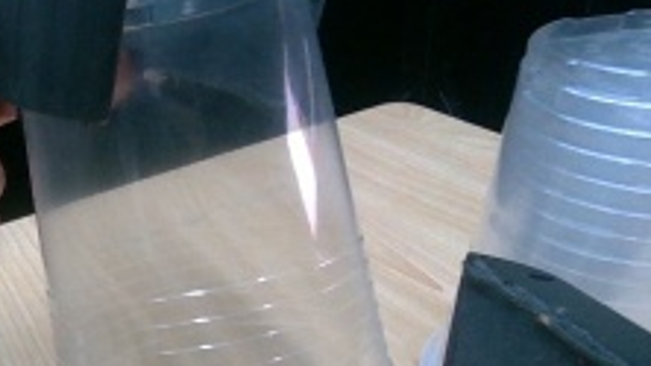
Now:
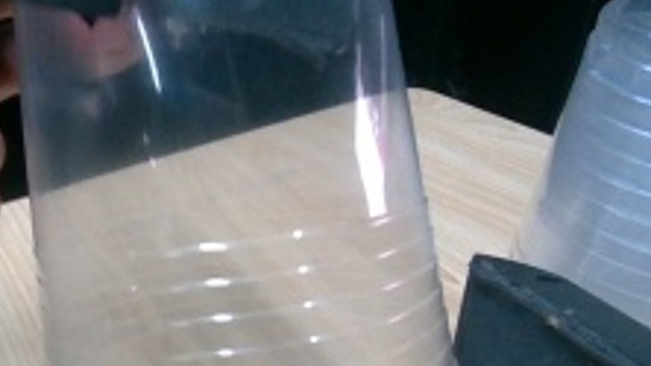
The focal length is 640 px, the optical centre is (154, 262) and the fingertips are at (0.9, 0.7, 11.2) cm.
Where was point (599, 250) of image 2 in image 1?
[540, 253]
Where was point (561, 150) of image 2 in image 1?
[504, 164]
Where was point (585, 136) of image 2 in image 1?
[521, 151]
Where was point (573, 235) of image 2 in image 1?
[518, 240]
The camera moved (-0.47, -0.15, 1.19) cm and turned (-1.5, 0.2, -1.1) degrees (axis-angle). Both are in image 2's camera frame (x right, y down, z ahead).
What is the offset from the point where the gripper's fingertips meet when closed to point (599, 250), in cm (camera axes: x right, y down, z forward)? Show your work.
Match in image 1: (540, 253)
Lens distortion: small
With the camera's turn undone = (540, 253) rotated by (1.5, -0.2, 1.1) degrees = (537, 244)
Shift in x = 537 − 599 = -62 px
Pixels from centre = 537 − 154 = 383 px
Depth = (focal length × move right − pixels from centre × move ahead) / shift = (640 × (-0.47) − 383 × 1.19) / (-62) = (-300.8 − 455.77) / (-62) = -756.57 / (-62) = 12.2 cm
Right of the camera = (x − centre x) × depth / focal length = (599 − 154) × 12.2 / 640 = 8.5 cm
Down from the camera = (y − centre y) × depth / focal length = (250 − 262) × 12.2 / 640 = -0.2 cm
Offset = (right, down, depth) − fingertips = (8.5, -0.2, 12.2) − (0.9, 0.7, 11.2) = (7.6, -0.9, 1.0) cm
Between the fingers? no
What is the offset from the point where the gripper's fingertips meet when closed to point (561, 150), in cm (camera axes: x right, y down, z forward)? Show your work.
Match in image 1: (504, 164)
Lens distortion: small
With the camera's turn undone = (504, 164) rotated by (1.5, -0.2, 1.1) degrees = (505, 154)
Shift in x = 505 − 561 = -56 px
Pixels from centre = 505 − 154 = 351 px
Depth = (focal length × move right − pixels from centre × move ahead) / shift = (640 × (-0.47) − 351 × 1.19) / (-56) = (-300.8 − 417.69) / (-56) = -718.49 / (-56) = 12.8 cm
Right of the camera = (x − centre x) × depth / focal length = (561 − 154) × 12.8 / 640 = 8.1 cm
Down from the camera = (y − centre y) × depth / focal length = (150 − 262) × 12.8 / 640 = -2.2 cm
Offset = (right, down, depth) − fingertips = (8.1, -2.2, 12.8) − (0.9, 0.7, 11.2) = (7.2, -2.9, 1.6) cm
Between the fingers? no
